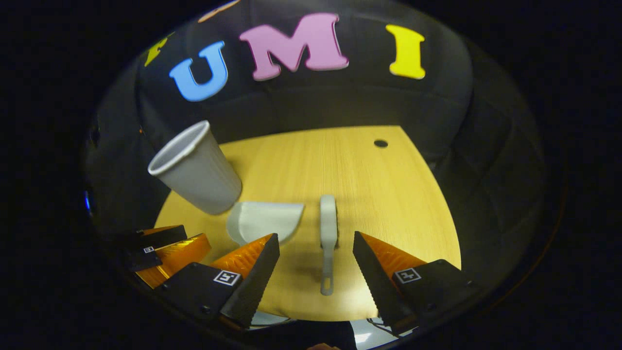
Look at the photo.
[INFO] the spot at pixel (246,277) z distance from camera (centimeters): 7
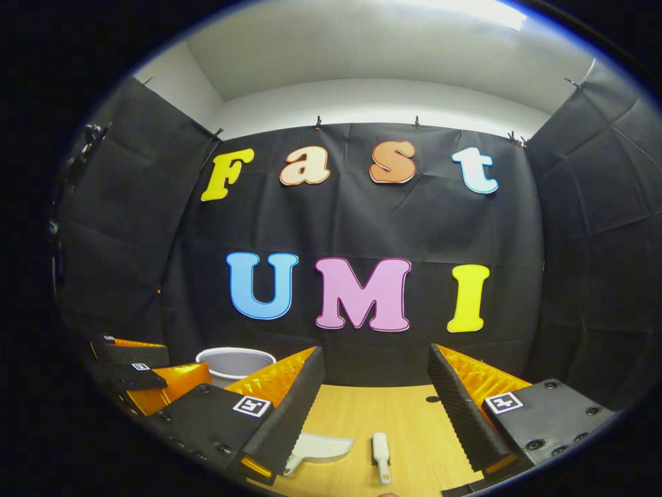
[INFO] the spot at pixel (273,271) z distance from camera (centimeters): 57
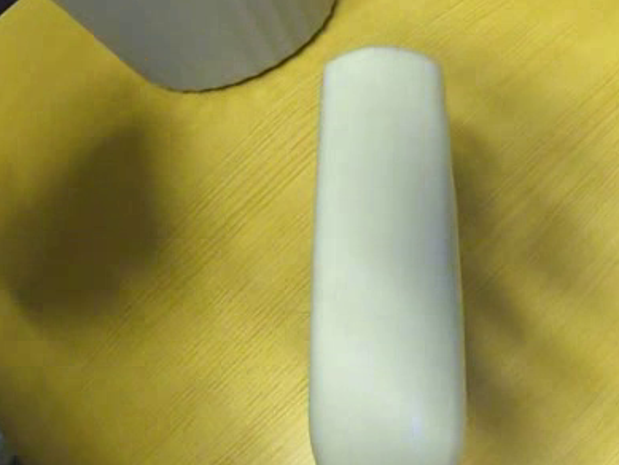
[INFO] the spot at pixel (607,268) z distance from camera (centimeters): 21
